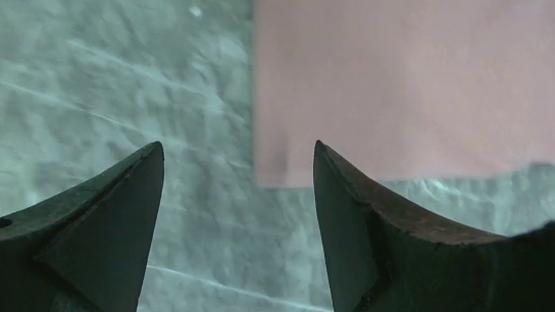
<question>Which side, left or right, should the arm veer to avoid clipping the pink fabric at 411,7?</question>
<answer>Left.</answer>
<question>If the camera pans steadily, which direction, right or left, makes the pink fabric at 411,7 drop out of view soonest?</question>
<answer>Left.</answer>
